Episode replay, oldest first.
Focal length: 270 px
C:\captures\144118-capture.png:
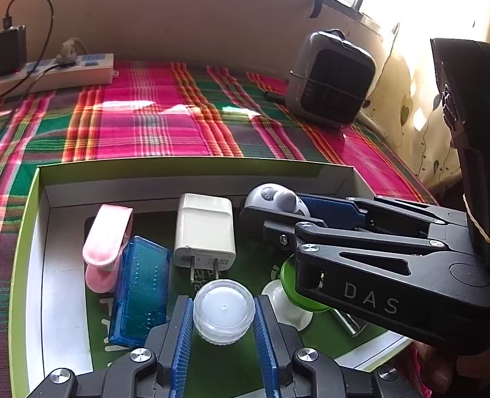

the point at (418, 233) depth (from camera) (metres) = 0.13
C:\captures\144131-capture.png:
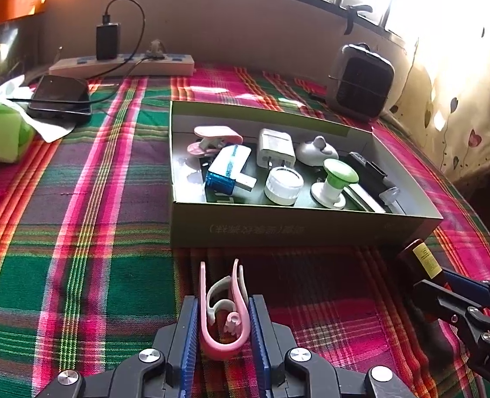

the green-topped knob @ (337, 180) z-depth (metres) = 0.21
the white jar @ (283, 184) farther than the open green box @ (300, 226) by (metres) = 0.04
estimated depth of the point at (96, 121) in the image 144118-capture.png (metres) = 0.22
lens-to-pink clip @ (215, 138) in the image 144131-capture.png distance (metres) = 0.22
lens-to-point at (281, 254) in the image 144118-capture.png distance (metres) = 0.18
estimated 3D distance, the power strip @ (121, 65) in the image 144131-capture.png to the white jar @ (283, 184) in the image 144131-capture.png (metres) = 0.36
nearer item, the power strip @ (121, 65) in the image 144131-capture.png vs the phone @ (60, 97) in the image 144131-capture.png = phone
